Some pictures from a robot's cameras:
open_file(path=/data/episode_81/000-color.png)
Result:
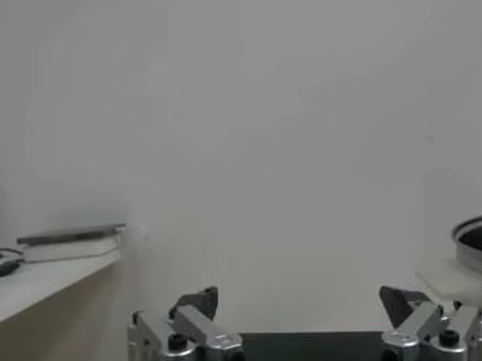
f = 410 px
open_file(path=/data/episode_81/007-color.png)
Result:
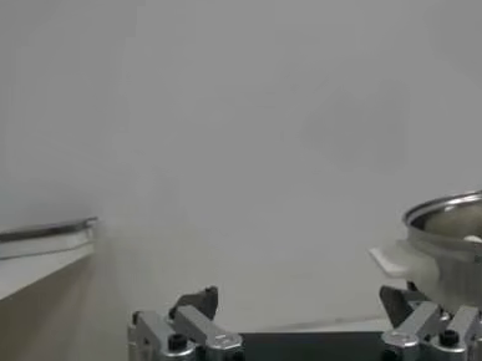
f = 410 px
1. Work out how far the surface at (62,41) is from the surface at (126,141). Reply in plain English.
Straight-line distance, the surface at (62,41) to the surface at (126,141): 18.4 cm.
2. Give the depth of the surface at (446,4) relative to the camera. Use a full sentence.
The camera sees the surface at (446,4) at a depth of 60.9 cm.
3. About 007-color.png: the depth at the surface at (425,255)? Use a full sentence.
Measured from the camera, the surface at (425,255) is 32.7 cm away.
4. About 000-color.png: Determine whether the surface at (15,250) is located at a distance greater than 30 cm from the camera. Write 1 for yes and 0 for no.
1
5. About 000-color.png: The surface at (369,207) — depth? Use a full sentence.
The camera is separated from the surface at (369,207) by 61.9 cm.
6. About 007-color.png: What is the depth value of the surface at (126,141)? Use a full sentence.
Along the camera's viewing axis, the surface at (126,141) is 67.7 cm out.
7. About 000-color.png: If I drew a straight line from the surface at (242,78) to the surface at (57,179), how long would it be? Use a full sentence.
The distance separating the surface at (242,78) and the surface at (57,179) is roughly 34.1 cm.
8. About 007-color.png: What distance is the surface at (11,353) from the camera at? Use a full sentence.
The camera sees the surface at (11,353) at a depth of 71.3 cm.
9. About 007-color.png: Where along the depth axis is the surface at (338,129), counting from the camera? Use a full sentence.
From where the picture was taken, the surface at (338,129) is about 63.8 cm away.
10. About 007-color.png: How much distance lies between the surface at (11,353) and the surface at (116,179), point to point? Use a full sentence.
As the crow flies, the surface at (11,353) to the surface at (116,179) is 34.9 cm.
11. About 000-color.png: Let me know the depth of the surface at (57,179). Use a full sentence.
Looking through the camera, the surface at (57,179) is about 69.3 cm away.
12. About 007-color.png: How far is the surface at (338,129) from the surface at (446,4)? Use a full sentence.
A string stretched from the surface at (338,129) to the surface at (446,4) would measure 25.2 cm.
